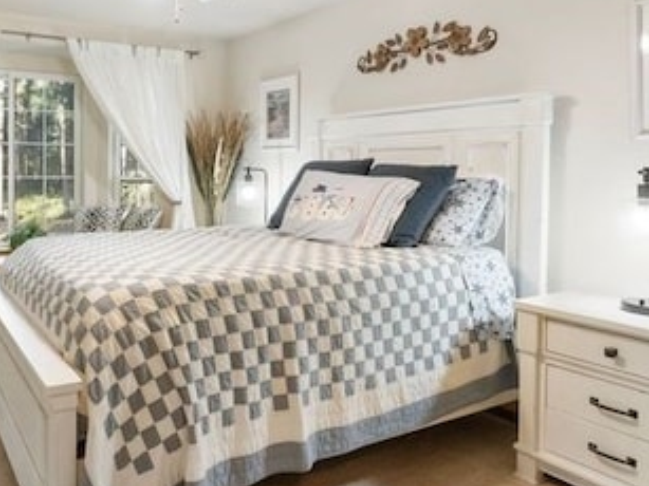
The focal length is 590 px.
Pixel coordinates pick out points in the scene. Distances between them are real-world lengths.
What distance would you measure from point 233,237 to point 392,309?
989mm

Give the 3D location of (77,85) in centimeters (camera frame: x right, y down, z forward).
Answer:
(-206, -131, 452)

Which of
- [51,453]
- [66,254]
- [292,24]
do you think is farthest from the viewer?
[292,24]

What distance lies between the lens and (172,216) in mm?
4673

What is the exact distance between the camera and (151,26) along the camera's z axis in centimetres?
431

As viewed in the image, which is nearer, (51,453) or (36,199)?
(51,453)

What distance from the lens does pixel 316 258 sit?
240 cm

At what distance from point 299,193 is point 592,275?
1392 mm

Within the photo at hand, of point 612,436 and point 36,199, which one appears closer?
point 612,436

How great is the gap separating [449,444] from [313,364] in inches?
40.1

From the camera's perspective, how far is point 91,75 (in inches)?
162

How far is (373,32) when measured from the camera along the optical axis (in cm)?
368

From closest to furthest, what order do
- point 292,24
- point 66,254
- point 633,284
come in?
1. point 66,254
2. point 633,284
3. point 292,24

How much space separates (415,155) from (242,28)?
2.04 meters

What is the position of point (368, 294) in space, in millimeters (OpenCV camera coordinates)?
(141, 181, 2262)

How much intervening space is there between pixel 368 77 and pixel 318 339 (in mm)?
2184

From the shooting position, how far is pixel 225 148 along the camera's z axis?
4.72 meters

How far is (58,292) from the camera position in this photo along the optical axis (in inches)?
72.3

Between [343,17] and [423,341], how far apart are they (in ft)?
7.78

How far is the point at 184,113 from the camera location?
182 inches

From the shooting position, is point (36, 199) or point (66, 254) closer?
point (66, 254)

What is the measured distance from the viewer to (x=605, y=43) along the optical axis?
269 centimetres

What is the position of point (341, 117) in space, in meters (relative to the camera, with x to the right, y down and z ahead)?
(0.08, -0.81, 3.77)
